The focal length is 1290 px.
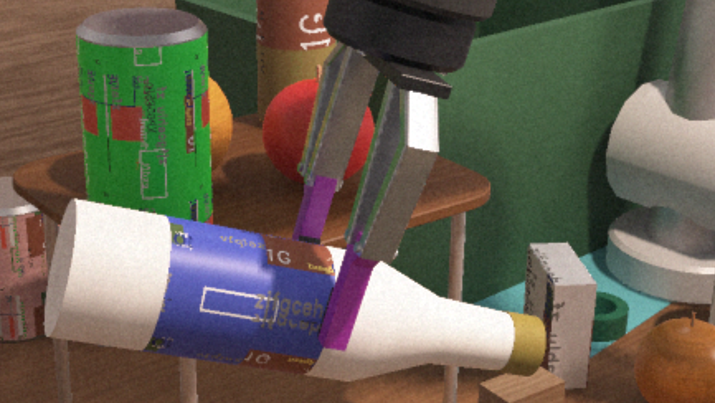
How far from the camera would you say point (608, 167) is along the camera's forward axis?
1.09m

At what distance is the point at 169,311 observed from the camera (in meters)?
0.54

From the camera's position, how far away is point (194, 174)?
0.67 meters

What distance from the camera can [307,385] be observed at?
929mm

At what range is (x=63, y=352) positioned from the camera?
0.85 m

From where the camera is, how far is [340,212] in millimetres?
746

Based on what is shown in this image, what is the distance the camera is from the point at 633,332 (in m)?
1.01

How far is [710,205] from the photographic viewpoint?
101.9 cm

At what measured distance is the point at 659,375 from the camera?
86.7cm
